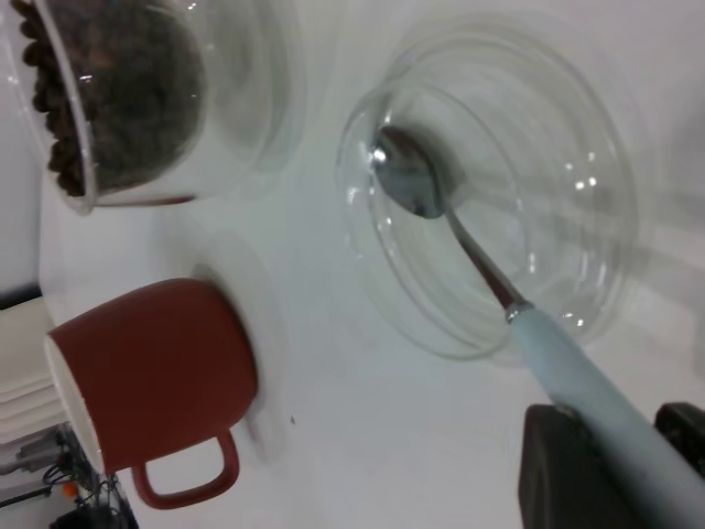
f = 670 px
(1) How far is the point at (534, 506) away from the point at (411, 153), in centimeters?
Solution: 12cm
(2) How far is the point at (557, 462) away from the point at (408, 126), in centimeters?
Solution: 12cm
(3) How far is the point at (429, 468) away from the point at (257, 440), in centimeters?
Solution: 17cm
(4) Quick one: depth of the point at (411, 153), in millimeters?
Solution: 197mm
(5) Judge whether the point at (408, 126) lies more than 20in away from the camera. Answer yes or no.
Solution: no
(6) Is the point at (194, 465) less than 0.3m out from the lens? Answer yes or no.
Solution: no
